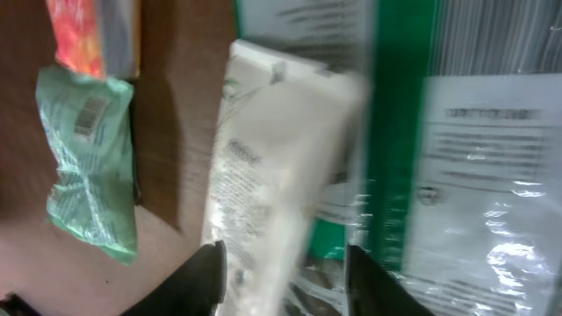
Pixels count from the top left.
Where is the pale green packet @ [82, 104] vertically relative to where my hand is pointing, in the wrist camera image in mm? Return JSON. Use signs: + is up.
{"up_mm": 30}

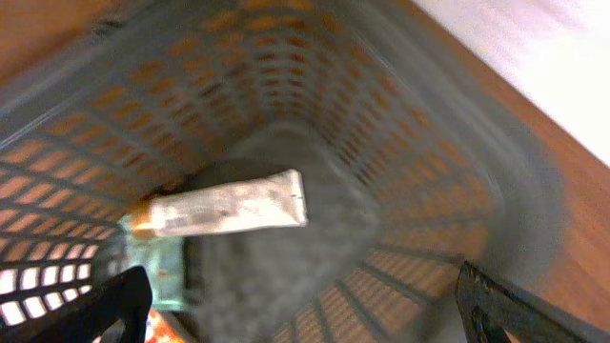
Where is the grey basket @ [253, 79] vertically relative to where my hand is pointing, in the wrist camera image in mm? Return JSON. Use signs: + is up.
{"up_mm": 15}

